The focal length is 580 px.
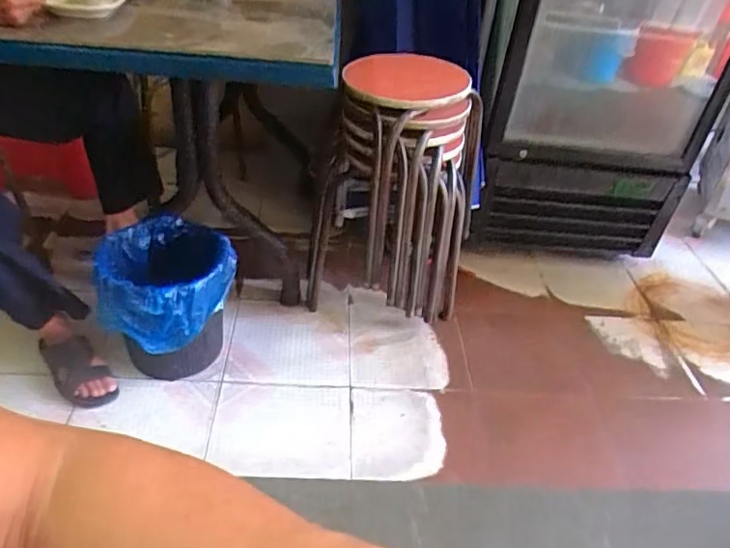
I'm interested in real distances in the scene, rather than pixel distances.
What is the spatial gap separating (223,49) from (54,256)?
2.868 ft

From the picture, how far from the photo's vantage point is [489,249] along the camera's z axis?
173.6 centimetres

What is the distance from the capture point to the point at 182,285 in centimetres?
114.1

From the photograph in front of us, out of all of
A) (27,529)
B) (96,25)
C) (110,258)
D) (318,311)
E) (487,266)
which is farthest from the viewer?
(487,266)

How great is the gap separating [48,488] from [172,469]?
0.052m

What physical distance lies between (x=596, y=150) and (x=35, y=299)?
1408 millimetres

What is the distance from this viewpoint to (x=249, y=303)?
1.548 metres

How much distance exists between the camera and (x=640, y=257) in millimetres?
1763

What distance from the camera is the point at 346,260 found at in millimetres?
1739

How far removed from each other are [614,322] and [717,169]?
80.2 centimetres

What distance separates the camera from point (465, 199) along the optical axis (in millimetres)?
1411

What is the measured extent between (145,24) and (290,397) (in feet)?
2.689

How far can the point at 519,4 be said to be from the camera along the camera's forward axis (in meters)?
1.376

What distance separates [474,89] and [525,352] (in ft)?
2.258

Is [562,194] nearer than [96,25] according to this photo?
No

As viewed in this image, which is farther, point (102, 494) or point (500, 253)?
point (500, 253)

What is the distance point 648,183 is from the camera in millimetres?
1646

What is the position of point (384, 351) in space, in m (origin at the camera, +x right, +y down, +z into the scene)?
(0.050, 0.195, 1.449)

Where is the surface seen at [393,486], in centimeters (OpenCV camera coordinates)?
(1.8, 13.1, 35.5)

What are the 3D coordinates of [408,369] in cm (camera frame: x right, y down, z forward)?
(11.0, 24.1, 144.6)

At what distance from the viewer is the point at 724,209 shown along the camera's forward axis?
6.100 ft

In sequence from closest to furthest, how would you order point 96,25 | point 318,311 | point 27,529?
point 27,529
point 96,25
point 318,311

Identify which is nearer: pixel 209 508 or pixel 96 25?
pixel 209 508
